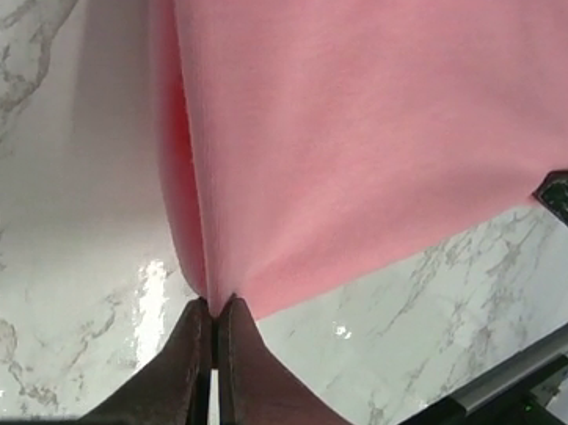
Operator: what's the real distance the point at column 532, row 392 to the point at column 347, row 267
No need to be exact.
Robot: 43 cm
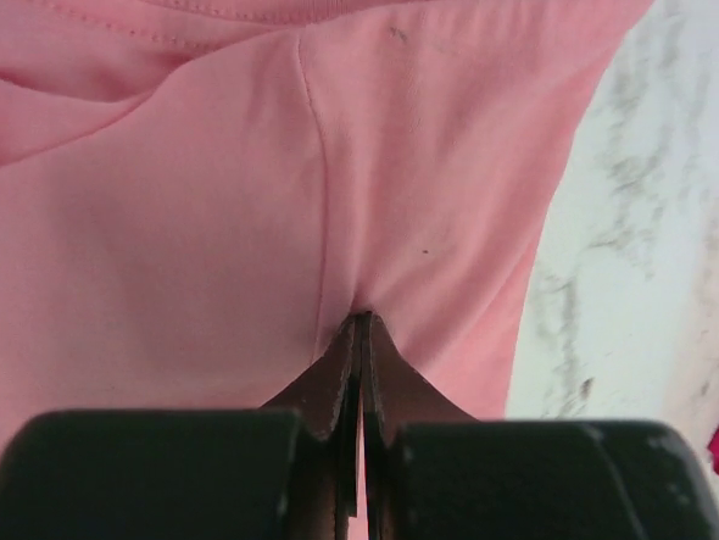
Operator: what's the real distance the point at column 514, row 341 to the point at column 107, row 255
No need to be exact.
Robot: 14 cm
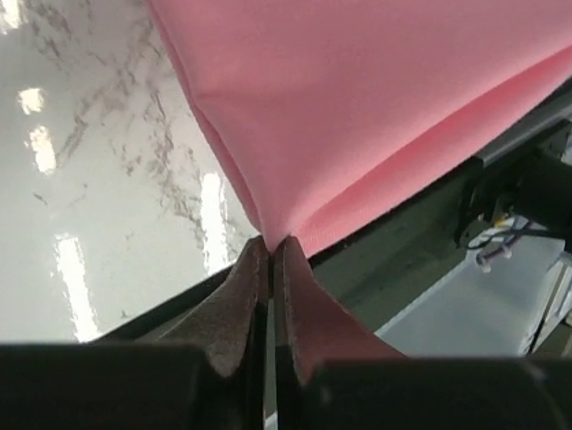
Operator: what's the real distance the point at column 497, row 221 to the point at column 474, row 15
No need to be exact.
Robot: 37 cm
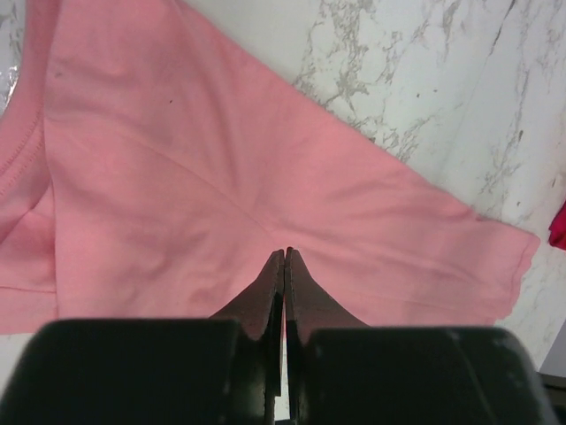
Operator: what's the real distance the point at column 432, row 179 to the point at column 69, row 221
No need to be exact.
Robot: 33 cm
